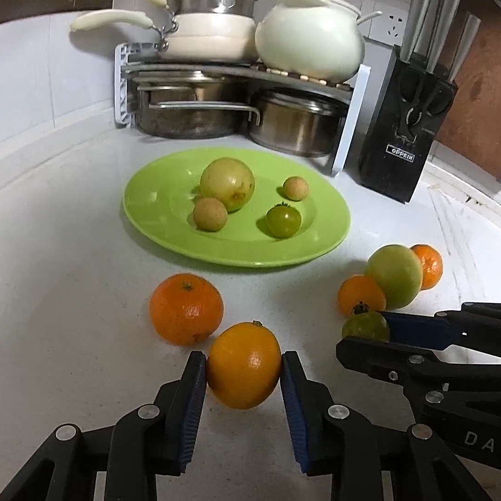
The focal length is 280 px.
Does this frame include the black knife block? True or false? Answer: true
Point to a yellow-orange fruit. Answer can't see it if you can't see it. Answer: column 244, row 366
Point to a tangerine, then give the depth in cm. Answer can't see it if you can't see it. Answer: column 185, row 309, 14 cm
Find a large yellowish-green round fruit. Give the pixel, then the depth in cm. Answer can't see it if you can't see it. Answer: column 227, row 183, 23 cm
